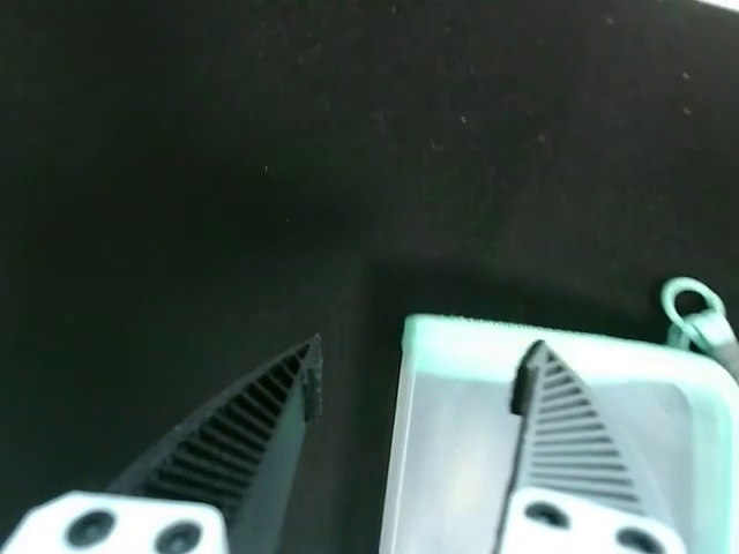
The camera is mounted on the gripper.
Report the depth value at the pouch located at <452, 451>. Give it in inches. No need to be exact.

8 in

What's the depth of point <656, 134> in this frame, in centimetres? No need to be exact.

22 cm

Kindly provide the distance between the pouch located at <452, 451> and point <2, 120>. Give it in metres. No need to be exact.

0.26 m

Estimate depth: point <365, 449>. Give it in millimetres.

205 mm

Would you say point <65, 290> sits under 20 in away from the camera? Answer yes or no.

yes

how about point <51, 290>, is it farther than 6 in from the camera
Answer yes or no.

yes

